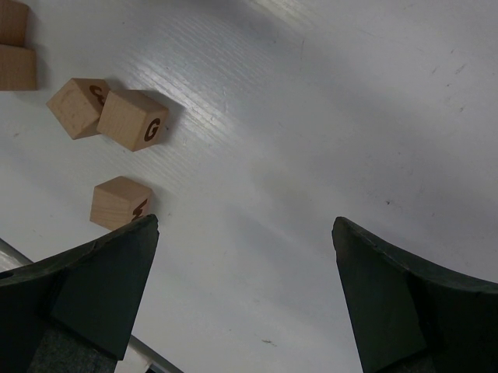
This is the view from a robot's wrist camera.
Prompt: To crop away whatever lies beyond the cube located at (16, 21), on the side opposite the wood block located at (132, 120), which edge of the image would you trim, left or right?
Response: Left.

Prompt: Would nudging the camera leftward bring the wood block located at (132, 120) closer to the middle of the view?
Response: Yes.

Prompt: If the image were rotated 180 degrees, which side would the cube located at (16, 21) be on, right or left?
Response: Right.

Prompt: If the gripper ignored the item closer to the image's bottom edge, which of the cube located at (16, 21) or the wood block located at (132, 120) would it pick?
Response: The cube.

